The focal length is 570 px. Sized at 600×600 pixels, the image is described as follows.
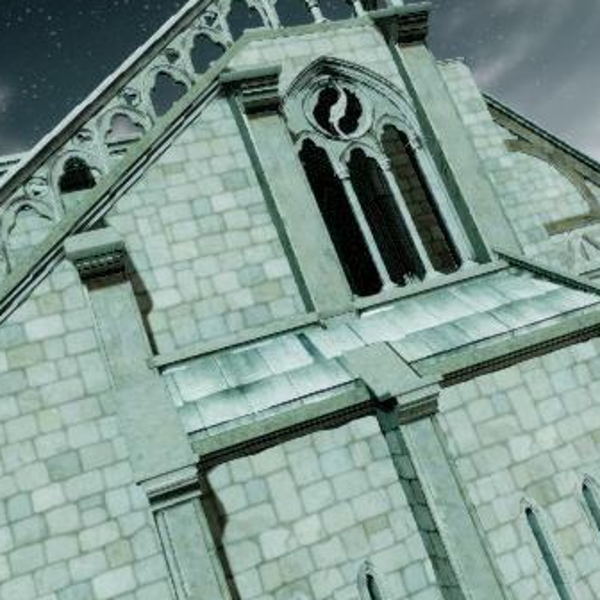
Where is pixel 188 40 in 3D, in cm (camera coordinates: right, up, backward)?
(-195, 444, -1031)

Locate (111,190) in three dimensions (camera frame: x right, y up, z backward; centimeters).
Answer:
(-292, 166, -890)

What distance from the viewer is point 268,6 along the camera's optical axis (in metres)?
10.9

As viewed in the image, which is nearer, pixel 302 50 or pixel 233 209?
pixel 233 209

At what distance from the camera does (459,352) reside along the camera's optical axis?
26.2 feet

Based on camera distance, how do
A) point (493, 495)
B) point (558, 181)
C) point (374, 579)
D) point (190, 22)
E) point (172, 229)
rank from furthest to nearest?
point (558, 181) → point (190, 22) → point (172, 229) → point (493, 495) → point (374, 579)

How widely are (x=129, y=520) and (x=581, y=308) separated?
743 cm

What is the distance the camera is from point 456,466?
698cm

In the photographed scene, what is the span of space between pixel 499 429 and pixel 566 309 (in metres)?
2.15

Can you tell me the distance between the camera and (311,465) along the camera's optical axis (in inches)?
282

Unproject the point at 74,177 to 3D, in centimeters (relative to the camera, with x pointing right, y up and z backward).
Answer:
(-441, 233, -1123)

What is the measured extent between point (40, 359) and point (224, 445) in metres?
3.07

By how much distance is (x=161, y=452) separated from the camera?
6.46 m

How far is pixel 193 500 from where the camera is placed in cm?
615

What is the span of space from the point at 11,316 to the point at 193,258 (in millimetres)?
2773

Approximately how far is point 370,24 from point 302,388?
24.3 feet

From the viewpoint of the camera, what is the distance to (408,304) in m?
9.01

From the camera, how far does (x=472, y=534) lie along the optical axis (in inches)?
266

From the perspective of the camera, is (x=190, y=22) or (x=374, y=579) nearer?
(x=374, y=579)

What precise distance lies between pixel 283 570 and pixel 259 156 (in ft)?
20.3

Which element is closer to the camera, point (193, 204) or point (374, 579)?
point (374, 579)

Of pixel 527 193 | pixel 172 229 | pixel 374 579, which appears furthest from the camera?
pixel 527 193

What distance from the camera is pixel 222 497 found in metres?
6.78
